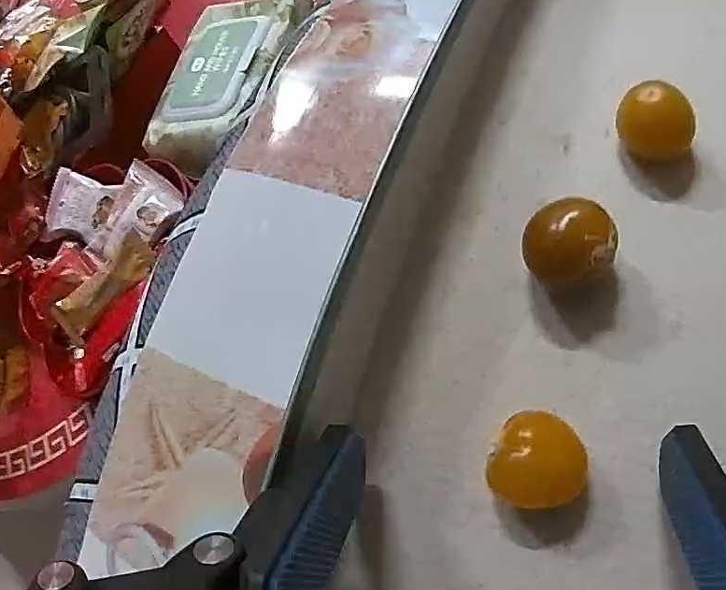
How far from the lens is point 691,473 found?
88 millimetres

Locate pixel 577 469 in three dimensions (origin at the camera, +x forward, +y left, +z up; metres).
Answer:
(0.111, -0.044, -0.037)

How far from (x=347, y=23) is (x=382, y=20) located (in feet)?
0.04

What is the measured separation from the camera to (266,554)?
8.1 cm

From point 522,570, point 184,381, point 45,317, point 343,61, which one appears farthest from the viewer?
point 45,317

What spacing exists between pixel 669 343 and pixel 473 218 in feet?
0.20

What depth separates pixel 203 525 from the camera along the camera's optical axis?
0.15m

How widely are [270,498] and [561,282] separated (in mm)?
77

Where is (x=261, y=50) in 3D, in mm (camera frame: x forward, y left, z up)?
(388, 81, 173)

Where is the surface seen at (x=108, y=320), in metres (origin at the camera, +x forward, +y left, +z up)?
(0.373, 0.178, -0.017)

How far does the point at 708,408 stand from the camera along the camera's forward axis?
0.383 feet

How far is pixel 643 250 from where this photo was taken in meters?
0.13

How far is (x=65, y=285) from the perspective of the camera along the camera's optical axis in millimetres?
383

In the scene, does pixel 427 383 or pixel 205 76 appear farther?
pixel 205 76

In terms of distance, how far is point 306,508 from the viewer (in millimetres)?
93

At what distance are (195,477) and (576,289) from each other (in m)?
0.12

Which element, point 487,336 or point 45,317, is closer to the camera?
point 487,336

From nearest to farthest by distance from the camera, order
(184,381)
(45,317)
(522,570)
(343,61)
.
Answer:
(522,570) < (184,381) < (343,61) < (45,317)

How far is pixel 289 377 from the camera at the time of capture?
0.512ft

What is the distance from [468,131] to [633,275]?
62 millimetres

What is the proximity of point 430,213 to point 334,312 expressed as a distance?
0.158 feet

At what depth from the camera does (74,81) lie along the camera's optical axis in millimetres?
420
